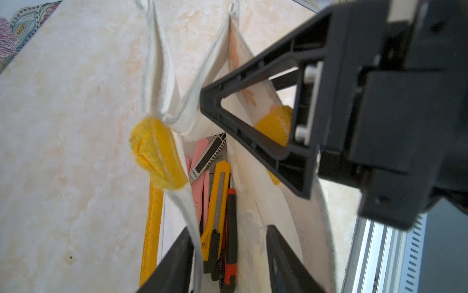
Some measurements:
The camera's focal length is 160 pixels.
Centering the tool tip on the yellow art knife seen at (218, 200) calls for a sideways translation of 0.021 m to the left.
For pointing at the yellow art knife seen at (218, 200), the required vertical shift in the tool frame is down.
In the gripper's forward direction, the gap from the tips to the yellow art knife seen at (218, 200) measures 0.135 m.
